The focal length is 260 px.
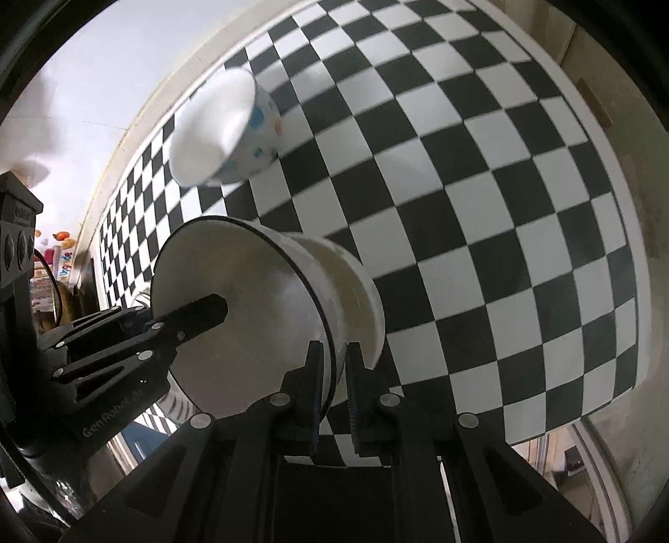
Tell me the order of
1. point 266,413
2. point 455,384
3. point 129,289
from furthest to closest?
point 129,289 → point 455,384 → point 266,413

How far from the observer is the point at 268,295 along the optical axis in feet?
0.52

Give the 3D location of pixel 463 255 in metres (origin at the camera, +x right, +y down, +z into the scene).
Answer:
(0.091, -0.019, 0.164)

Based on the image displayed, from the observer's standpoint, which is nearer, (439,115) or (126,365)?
(126,365)

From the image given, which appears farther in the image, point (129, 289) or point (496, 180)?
point (129, 289)

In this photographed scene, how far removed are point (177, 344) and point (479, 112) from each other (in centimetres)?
25.5

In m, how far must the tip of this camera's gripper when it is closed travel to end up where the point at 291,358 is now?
0.04

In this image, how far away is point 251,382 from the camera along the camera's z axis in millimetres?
160

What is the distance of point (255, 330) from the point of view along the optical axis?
16.5 centimetres

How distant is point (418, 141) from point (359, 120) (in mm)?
54

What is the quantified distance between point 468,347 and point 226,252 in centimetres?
17.5

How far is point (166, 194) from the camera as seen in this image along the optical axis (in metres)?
0.30

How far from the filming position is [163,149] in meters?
0.30

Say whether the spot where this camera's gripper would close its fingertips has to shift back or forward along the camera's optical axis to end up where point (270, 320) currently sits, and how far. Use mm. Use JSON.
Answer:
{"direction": "forward", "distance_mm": 32}

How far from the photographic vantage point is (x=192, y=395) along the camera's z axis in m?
0.13

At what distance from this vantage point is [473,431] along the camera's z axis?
59 mm

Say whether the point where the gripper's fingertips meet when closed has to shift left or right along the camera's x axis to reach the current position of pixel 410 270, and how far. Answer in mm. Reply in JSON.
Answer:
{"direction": "right", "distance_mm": 54}

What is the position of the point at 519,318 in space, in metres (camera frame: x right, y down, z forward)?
(0.134, 0.026, 0.150)

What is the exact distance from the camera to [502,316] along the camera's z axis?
15.5 centimetres

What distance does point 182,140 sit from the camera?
197 mm

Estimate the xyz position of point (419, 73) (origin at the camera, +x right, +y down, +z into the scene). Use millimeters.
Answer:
(73, -177, 156)

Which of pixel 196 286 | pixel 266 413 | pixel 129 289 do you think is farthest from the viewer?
pixel 129 289

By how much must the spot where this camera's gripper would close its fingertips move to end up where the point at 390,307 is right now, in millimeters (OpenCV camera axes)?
(41, -18, 60)

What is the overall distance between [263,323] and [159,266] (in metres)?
0.07

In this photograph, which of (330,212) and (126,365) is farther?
(330,212)

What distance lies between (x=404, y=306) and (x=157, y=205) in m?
0.36
